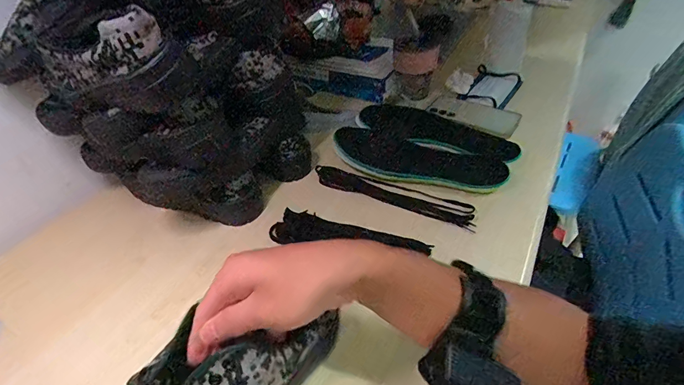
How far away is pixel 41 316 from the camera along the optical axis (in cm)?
42.2

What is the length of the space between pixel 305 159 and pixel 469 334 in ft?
1.23

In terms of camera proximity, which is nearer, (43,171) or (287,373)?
(287,373)

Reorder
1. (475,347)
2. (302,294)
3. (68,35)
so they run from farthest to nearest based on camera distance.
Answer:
(68,35) > (475,347) > (302,294)

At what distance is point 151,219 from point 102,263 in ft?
0.26

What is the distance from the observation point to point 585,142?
1077 millimetres

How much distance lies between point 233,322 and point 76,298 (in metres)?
0.28

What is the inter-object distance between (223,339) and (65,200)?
413mm

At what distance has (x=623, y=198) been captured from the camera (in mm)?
968

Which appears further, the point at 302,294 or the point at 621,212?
the point at 621,212

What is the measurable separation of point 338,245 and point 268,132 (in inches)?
11.23

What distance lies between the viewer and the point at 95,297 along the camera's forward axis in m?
0.44

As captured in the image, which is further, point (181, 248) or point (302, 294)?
point (181, 248)

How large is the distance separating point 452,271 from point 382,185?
27.5 cm

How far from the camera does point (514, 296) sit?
31.3 centimetres

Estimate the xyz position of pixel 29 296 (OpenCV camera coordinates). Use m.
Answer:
(-0.355, 0.118, 0.439)

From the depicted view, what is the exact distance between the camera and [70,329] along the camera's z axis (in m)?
0.41

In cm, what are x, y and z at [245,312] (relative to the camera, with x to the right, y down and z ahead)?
(-6.6, 8.3, 26.6)

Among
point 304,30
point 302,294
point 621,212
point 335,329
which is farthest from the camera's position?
point 621,212

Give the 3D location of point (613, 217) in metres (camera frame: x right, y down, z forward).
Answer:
(0.678, 0.063, 0.963)

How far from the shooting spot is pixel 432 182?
55.5 centimetres

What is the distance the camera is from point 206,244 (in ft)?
1.59

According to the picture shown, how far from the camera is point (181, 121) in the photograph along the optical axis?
1.462 ft
